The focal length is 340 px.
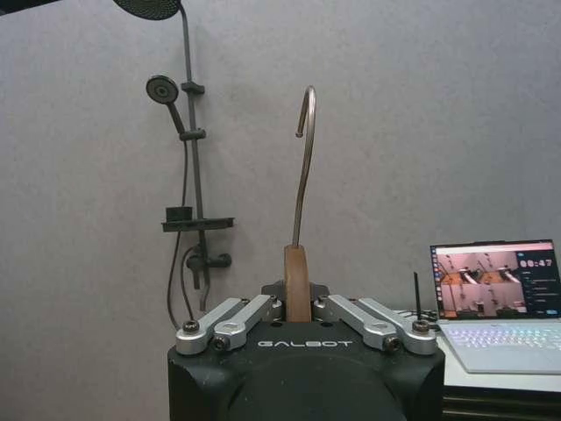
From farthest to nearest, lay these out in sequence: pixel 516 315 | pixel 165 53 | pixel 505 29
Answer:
pixel 165 53
pixel 505 29
pixel 516 315

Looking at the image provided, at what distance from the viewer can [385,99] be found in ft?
4.131

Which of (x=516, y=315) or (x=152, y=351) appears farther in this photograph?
(x=152, y=351)

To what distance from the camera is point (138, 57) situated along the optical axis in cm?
150.7

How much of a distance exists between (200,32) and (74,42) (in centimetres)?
64.3

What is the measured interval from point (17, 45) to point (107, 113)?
62.4 cm

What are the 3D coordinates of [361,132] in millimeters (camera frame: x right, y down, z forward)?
(319, -298, 1289)

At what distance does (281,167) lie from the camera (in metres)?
1.375

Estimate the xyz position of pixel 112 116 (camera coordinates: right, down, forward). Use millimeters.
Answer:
(-749, -438, 1557)

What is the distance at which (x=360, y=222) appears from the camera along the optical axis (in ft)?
4.300

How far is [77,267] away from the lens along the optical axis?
165.7 cm

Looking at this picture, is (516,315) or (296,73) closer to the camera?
(516,315)

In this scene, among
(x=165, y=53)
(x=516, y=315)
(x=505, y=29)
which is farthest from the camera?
(x=165, y=53)

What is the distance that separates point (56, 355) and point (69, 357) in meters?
0.082

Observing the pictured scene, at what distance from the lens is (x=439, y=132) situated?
122.0cm

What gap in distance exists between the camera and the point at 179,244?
1.503 meters

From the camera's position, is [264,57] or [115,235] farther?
[115,235]

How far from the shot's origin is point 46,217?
1.689 meters

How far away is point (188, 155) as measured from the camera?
1.467m

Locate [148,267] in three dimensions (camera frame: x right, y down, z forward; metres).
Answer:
(-0.583, 0.254, 1.557)

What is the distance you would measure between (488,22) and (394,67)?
32.9cm

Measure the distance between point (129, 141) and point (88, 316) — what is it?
0.870 m

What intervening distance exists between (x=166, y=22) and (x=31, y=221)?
1181 millimetres
